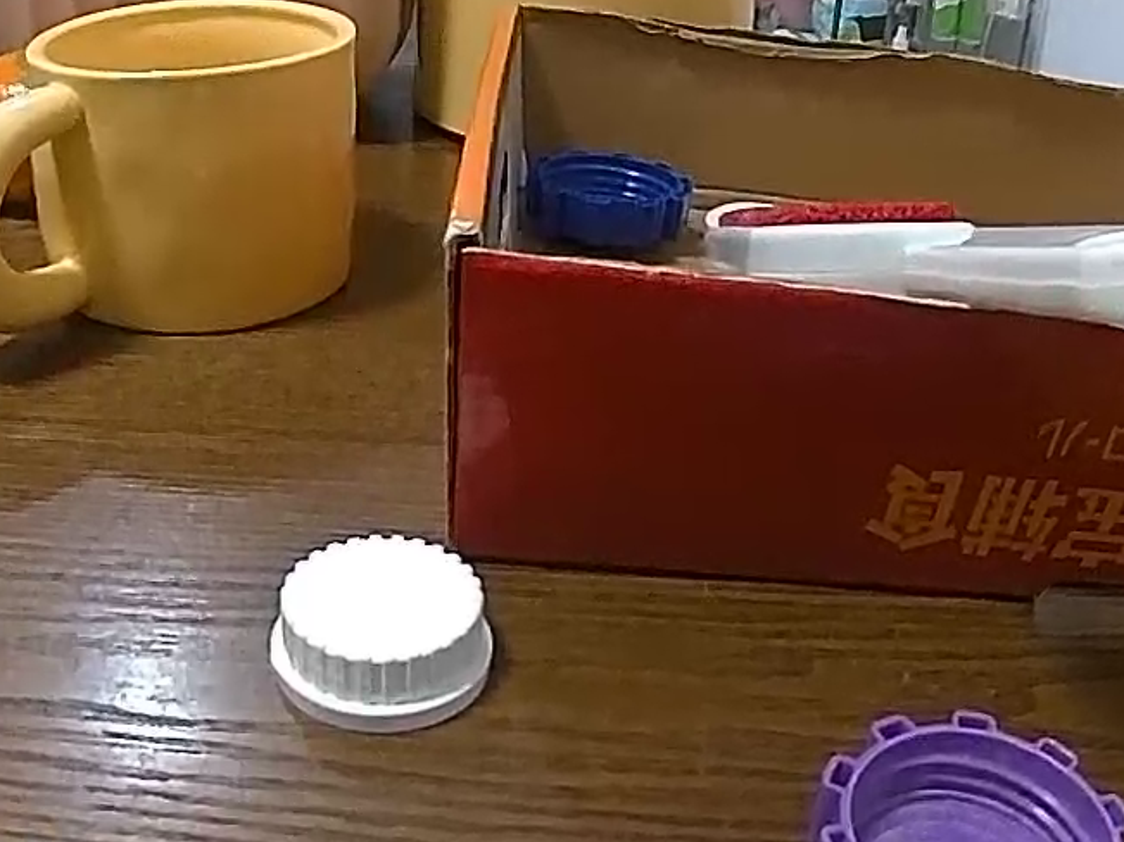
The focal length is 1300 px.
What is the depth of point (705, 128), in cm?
43.1
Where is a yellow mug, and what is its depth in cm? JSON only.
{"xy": [190, 138], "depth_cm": 31.8}
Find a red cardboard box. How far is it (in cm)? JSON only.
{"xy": [641, 418], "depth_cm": 24.5}
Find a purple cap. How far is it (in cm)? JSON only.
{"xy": [1005, 808], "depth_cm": 20.1}
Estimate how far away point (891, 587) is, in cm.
26.8
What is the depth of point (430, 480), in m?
0.30
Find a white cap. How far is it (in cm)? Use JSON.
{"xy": [382, 644], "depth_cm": 22.4}
